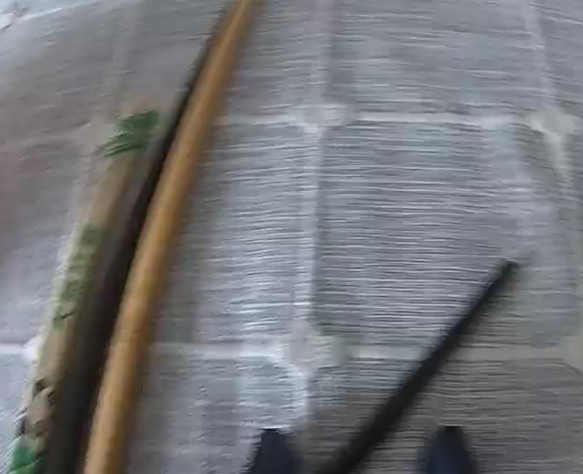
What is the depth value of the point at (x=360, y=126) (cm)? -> 15.8 centimetres
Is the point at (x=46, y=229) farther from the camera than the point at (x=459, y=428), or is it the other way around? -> the point at (x=46, y=229)
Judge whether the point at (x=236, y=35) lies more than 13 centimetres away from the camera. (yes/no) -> yes
